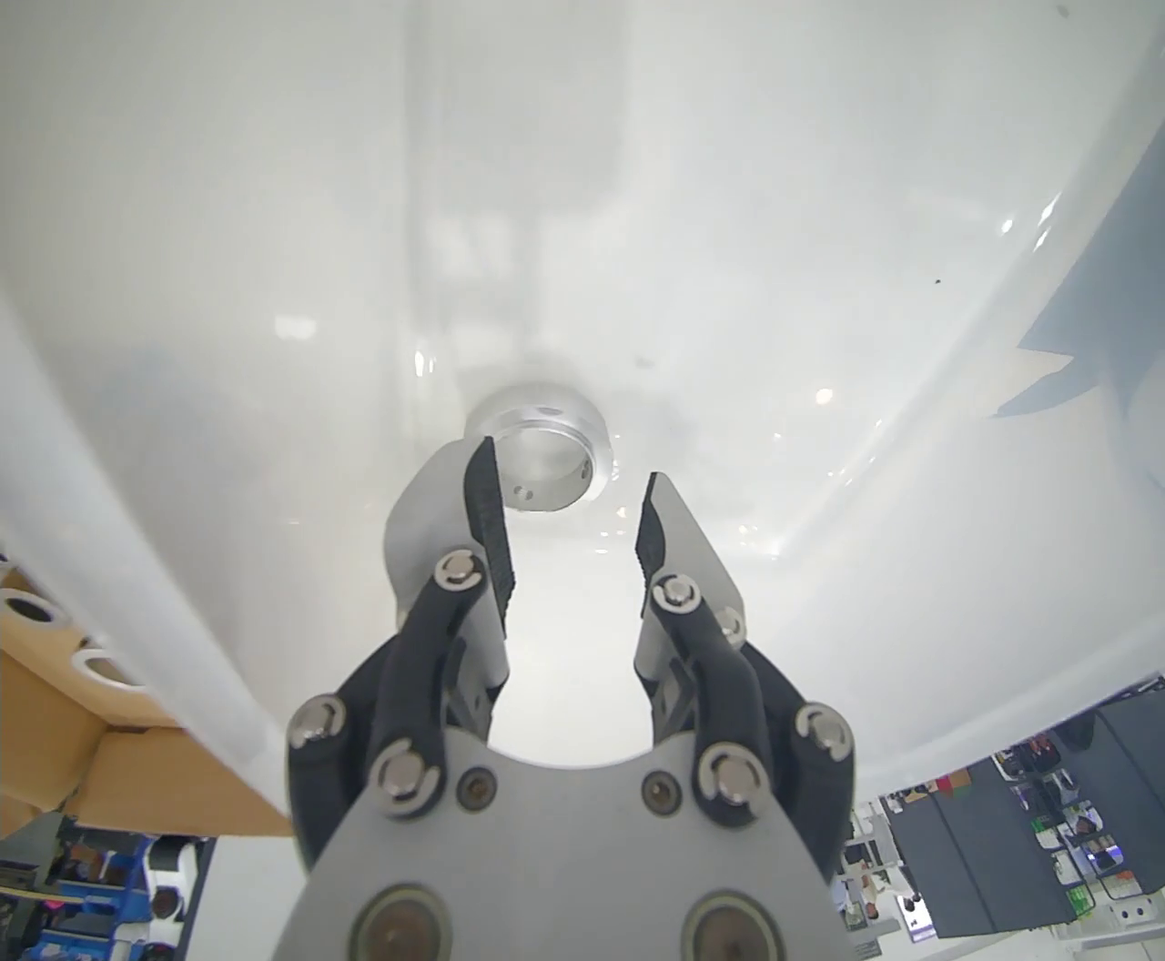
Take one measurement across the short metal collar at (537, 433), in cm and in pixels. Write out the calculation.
Actual size ≈ 4.6 cm
Edges: (509, 386), (577, 500)
Apparent size = √((577 - 509)² + (500 - 386)²) = 133 px
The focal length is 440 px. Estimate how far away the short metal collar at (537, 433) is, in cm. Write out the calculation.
Distance = focal length × actual size / apparent size = 440 × 4.6 / 133 = 15.2 cm
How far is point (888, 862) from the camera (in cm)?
328.8
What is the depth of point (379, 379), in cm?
12.8
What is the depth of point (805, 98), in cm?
8.9
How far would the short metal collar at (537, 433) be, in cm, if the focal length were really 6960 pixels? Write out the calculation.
Distance = focal length × actual size / apparent size = 6960 × 4.6 / 133 = 240.7 cm
